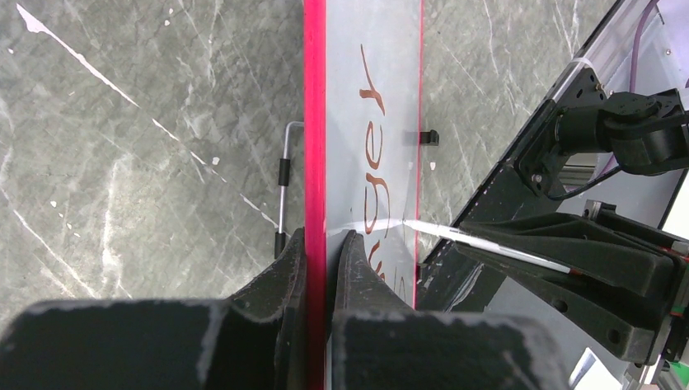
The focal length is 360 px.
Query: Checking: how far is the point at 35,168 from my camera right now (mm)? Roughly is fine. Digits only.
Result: 273
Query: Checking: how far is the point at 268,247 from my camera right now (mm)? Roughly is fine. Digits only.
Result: 354
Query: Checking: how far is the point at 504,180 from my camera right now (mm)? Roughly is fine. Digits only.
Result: 473
